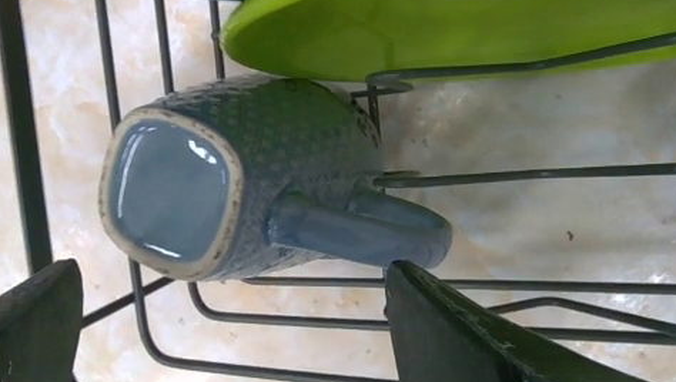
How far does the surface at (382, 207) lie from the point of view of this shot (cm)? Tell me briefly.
The camera is separated from the surface at (382, 207) by 18.3 cm.
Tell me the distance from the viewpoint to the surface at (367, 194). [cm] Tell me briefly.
In camera coordinates, the surface at (367, 194) has a depth of 18.6 cm.
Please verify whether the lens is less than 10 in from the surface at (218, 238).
yep
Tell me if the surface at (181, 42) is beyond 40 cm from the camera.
nope
